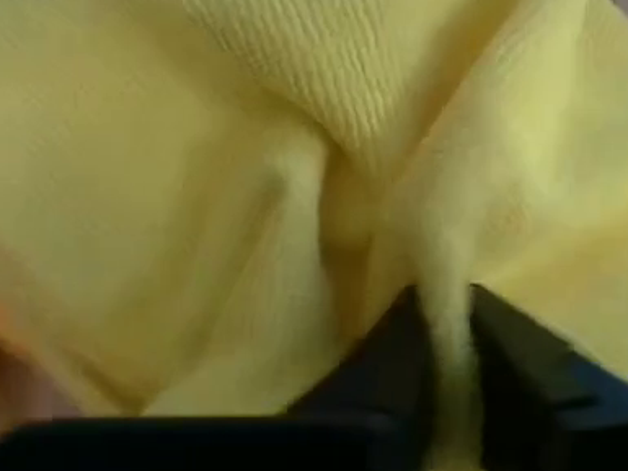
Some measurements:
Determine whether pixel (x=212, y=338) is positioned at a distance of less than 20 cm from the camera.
Yes
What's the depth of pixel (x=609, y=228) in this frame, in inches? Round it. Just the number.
4
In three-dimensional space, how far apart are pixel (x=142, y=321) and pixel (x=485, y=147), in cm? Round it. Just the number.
7
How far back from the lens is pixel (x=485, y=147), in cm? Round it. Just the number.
10
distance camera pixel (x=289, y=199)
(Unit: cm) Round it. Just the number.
10
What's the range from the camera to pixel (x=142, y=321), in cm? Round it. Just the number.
11
